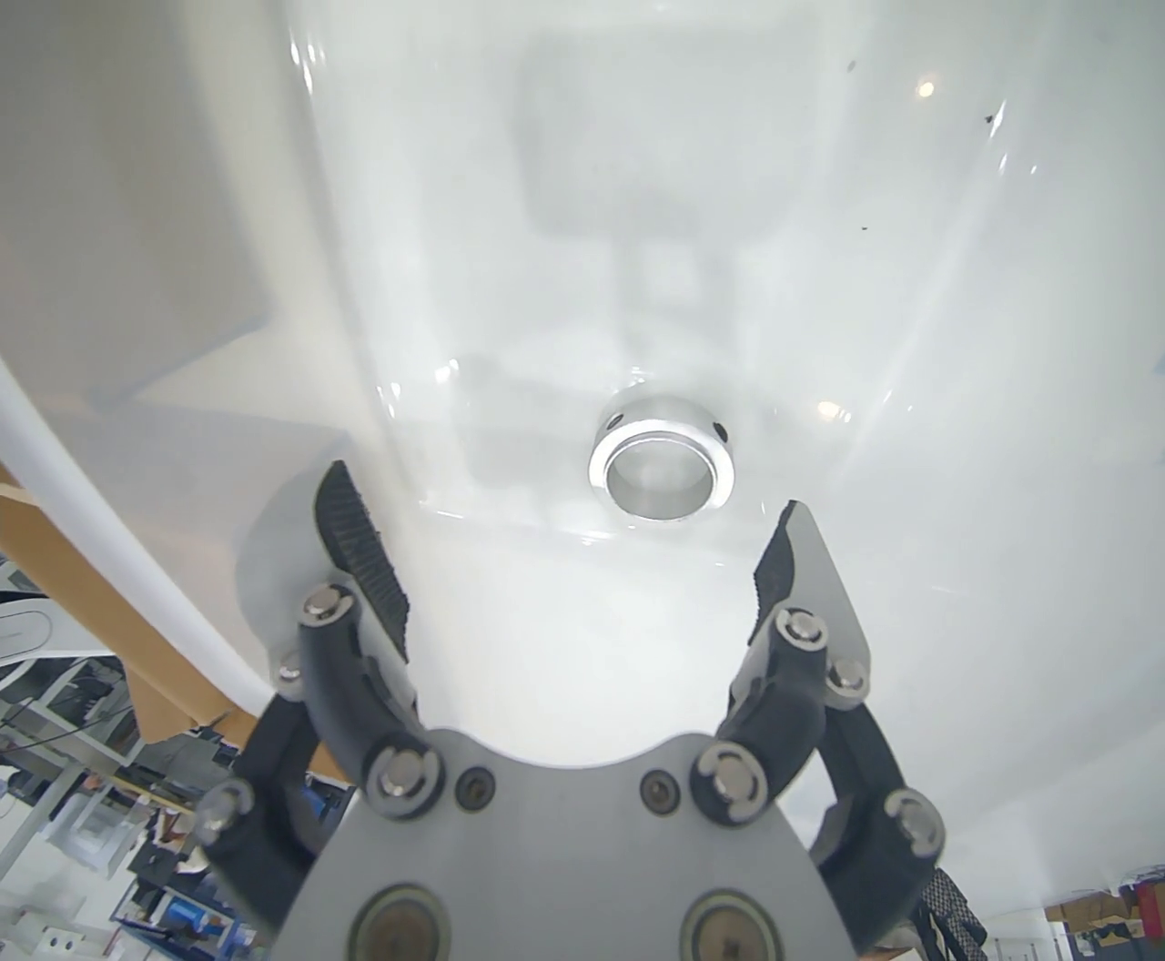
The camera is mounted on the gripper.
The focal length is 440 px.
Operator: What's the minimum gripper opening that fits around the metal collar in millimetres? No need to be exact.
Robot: 48 mm
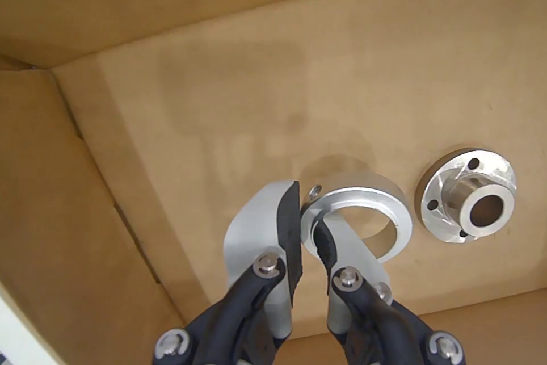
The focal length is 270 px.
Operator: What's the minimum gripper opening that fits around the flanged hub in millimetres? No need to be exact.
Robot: 56 mm
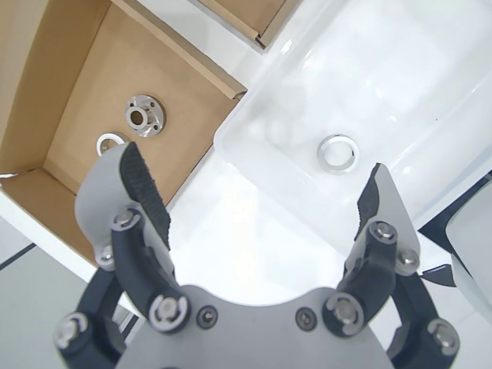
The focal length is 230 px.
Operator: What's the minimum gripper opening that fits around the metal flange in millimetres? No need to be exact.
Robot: 49 mm
